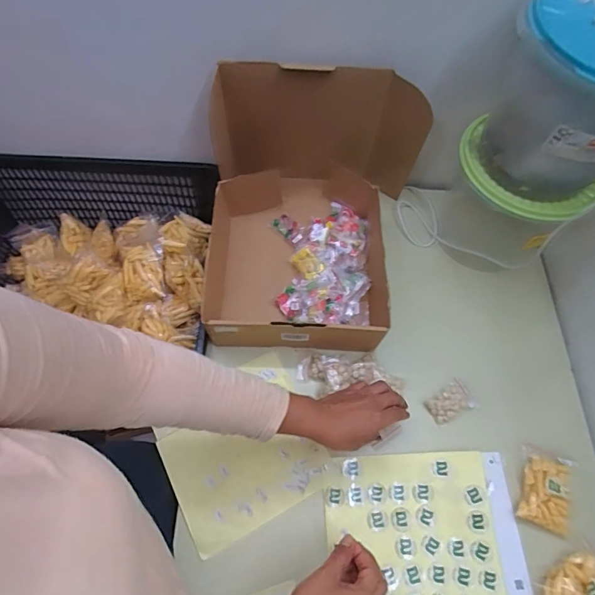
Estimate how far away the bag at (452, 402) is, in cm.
61.7
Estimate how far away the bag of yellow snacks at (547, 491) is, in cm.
55.9
